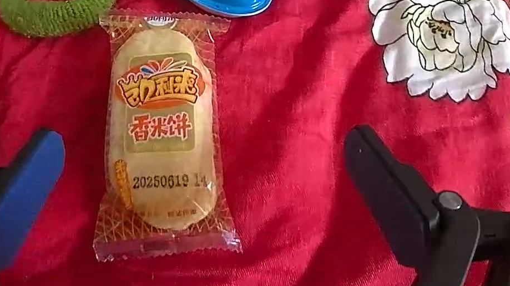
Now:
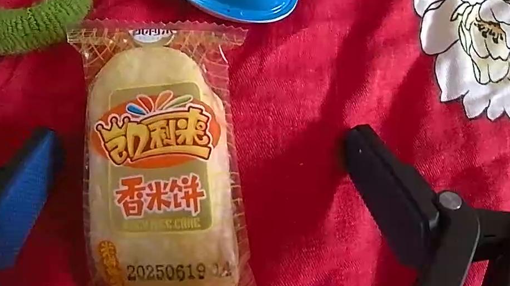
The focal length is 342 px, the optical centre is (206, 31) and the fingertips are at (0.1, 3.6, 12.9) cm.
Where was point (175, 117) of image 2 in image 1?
[174, 75]
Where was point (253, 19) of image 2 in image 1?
[236, 13]
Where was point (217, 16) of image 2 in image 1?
[208, 10]
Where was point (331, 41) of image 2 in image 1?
[297, 32]
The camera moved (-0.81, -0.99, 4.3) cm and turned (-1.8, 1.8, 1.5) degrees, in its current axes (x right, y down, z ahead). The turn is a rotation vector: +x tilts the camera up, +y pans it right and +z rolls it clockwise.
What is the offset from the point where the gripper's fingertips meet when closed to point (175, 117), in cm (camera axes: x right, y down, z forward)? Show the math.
In image 1: (174, 75)
Lens distortion: small
Corrected for the turn = (174, 75) rotated by (1.8, -1.8, -1.5) degrees = (164, 65)
Disparity in y = 65 − 117 = -52 px
Pixels from centre = 65 − 31 = 34 px
Depth = (focal length × move down − pixels from centre × move ahead) / disparity = (342 × (-0.99) − 34 × 4.3) / (-52) = (-338.58 − 146.2) / (-52) = -484.78 / (-52) = 9.3 cm
Right of the camera = (x − centre x) × depth / focal length = (175 − 206) × 9.3 / 342 = -0.8 cm
Down from the camera = (y − centre y) × depth / focal length = (117 − 31) × 9.3 / 342 = 2.3 cm
Offset = (right, down, depth) − fingertips = (-0.8, 2.3, 9.3) − (0.1, 3.6, 12.9) = (-0.9, -1.3, -3.6) cm
Would closing now pinch that exact spot? no
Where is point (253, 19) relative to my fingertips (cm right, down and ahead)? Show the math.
In image 1: (236, 13)
Lens distortion: small
Corrected for the turn = (236, 13) rotated by (1.8, -1.8, -1.5) degrees = (225, 2)
Disparity in x = 225 − 253 = -28 px
Pixels from centre = 225 − 206 = 19 px
Depth = (focal length × move right − pixels from centre × move ahead) / disparity = (342 × (-0.81) − 19 × 4.3) / (-28) = (-277.02 − 81.7) / (-28) = -358.72 / (-28) = 12.8 cm
Right of the camera = (x − centre x) × depth / focal length = (253 − 206) × 12.8 / 342 = 1.8 cm
Down from the camera = (y − centre y) × depth / focal length = (19 − 31) × 12.8 / 342 = -0.4 cm
Offset = (right, down, depth) − fingertips = (1.8, -0.4, 12.8) − (0.1, 3.6, 12.9) = (1.7, -4.0, -0.1) cm
Would closing now pinch that exact spot? no
